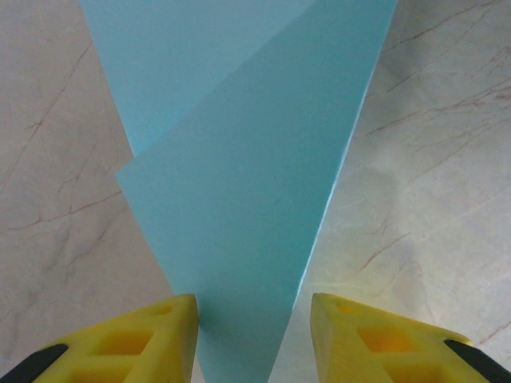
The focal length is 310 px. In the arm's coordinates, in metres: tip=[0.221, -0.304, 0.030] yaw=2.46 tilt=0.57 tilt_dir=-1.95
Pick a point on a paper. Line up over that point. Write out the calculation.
Paper: at (227, 195)
Spot straight below the gripper: (261, 299)
Offset right in the picture: about -0.011 m
Offset up in the picture: about 0.036 m
Picture right, in the arm's axes = (cos(yaw), sin(yaw)) = (cos(2.46), sin(2.46)) = (-0.777, 0.630)
Picture up, in the arm's axes = (-sin(yaw), cos(yaw)) = (-0.630, -0.777)
Move = offset right * picture right + offset up * picture up = -0.011 * (-0.777, 0.630) + 0.036 * (-0.630, -0.777) = (-0.014, -0.035) m
Target = tip + move = (0.221, -0.304) + (-0.014, -0.035) = (0.207, -0.339) m
Length of the move = sqrt((-0.014)^2 + (-0.035)^2) = 0.038 m
Lined up to begin with (within 0.02 m)? 0.038 >= 0.02, so no
